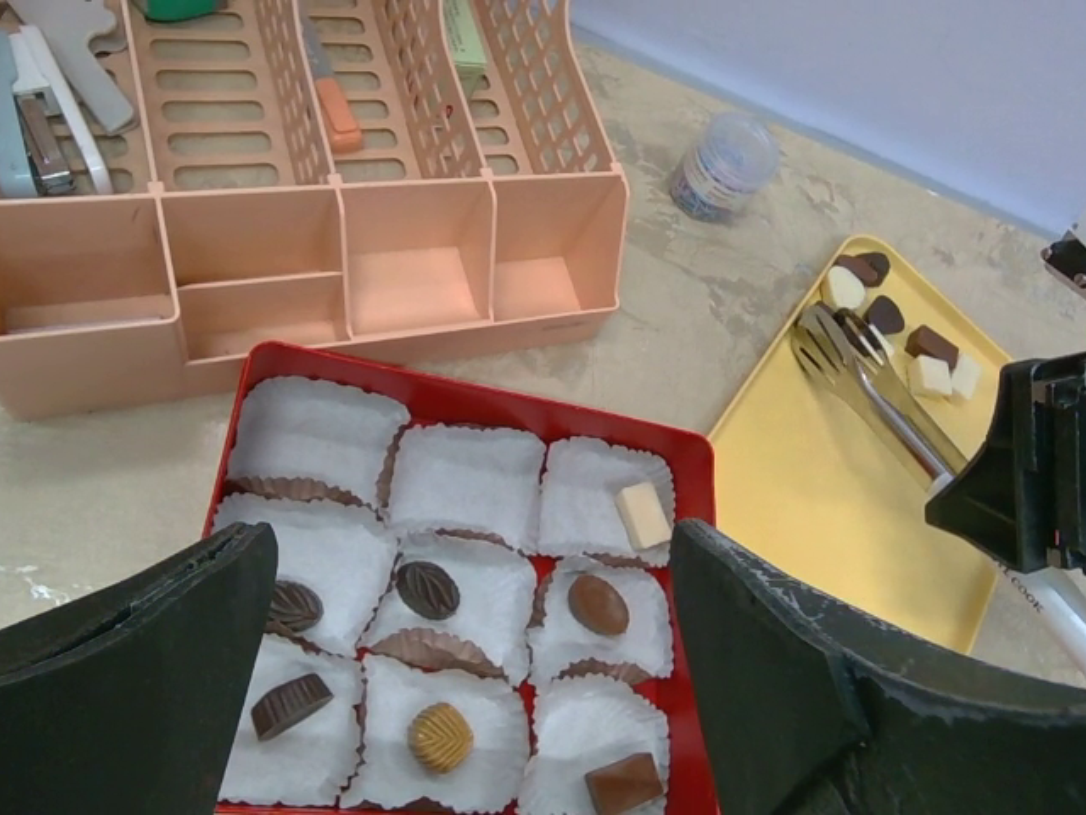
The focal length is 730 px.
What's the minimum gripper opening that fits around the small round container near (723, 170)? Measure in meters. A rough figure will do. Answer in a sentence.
For the small round container near (723, 170), the width is 0.05 meters.
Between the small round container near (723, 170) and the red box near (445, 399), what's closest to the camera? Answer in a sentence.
Checking the small round container near (723, 170) against the red box near (445, 399), the one with less depth is the red box.
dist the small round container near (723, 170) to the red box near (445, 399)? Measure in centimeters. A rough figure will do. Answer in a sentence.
As the crow flies, the small round container near (723, 170) to the red box near (445, 399) is 27 centimeters.
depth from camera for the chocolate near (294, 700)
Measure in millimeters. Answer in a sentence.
From the lens, the chocolate near (294, 700) is about 327 millimeters away.
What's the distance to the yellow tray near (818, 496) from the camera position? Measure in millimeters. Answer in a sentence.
Looking through the camera, the yellow tray near (818, 496) is about 482 millimeters away.
